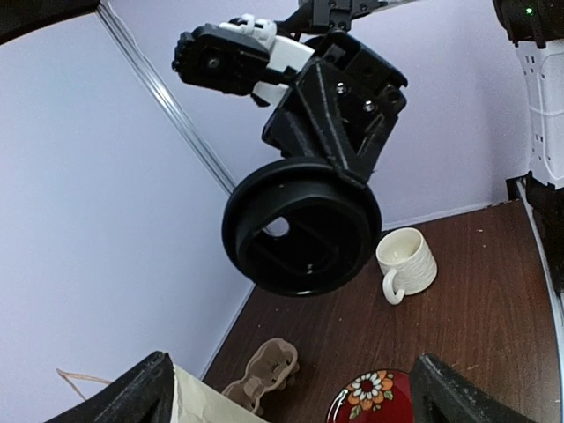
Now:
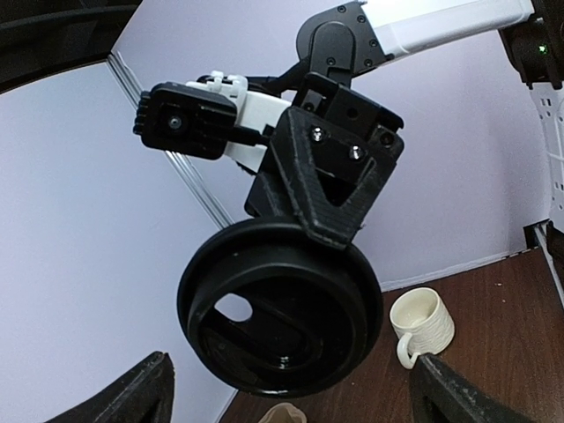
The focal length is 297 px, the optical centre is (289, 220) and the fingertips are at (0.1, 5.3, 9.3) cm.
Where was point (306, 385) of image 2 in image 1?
[323, 285]
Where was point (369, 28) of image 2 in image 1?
out of view
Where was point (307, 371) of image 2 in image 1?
[324, 275]
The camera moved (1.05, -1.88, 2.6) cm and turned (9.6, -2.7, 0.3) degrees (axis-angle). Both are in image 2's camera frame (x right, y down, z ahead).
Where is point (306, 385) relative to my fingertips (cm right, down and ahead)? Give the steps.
In image 1: (323, 285)
Lens distortion: too large to triangulate
Depth ≈ 11.7 cm
Right of the camera ≈ 0.7 cm
Down from the camera ≈ 7.3 cm
Offset = (right, down, depth) − fingertips = (0.7, 7.3, 11.7) − (0.1, 5.3, 9.3) = (0.6, 2.0, 2.4) cm
Between the fingers? no
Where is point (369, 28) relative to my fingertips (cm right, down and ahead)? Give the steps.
In image 1: out of view, so can't triangulate
Depth ≈ 19.1 cm
Right of the camera ≈ 6.2 cm
Down from the camera ≈ -14.8 cm
Offset = (right, down, depth) − fingertips = (6.2, -14.8, 19.1) − (0.1, 5.3, 9.3) = (6.1, -20.1, 9.8) cm
Between the fingers? no
